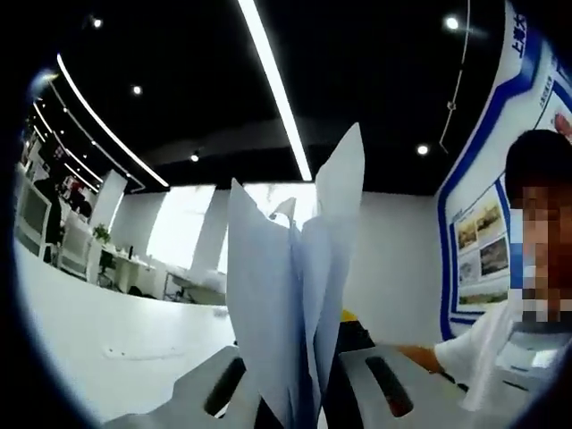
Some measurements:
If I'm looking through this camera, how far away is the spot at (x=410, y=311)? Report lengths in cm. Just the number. 193.3
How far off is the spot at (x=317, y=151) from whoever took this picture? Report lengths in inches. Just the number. 103.9
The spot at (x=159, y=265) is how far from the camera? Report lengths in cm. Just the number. 297.3
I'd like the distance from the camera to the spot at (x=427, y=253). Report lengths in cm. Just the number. 219.3
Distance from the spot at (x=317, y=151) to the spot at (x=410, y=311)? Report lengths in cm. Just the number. 258.5
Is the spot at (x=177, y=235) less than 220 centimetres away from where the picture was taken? Nope
